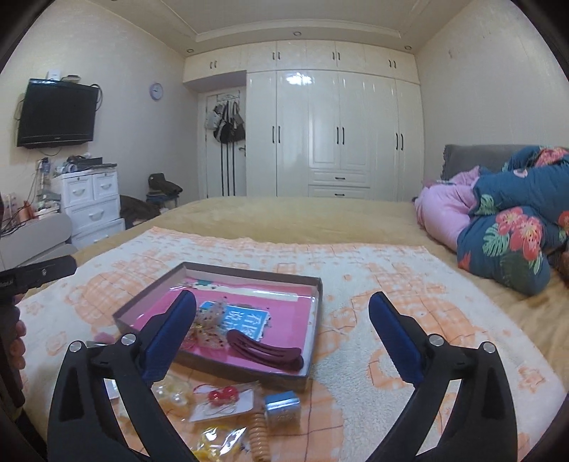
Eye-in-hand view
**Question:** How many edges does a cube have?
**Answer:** A cube has twelve edges.

**Question:** From the camera, how far is the point at (283, 407)? [cm] Roughly is fine. Return JSON.
**Answer:** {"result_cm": 15}

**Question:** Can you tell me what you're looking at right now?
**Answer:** I'm looking at a bed with an open box and several small items on it, with colourful bedding to the right, white cupboards at the back and a monitor on the left.

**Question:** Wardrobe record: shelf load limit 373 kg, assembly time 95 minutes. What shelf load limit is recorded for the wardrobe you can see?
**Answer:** The wardrobe's recorded shelf load limit is 373 kg.

**Question:** distance camera the point at (210, 329)
[cm] Roughly is fine. Return JSON.
**Answer:** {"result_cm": 27}

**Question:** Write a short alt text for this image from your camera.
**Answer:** A shallow box and small items lie on a patterned bed cover in a bedroom with tall white cupboards.

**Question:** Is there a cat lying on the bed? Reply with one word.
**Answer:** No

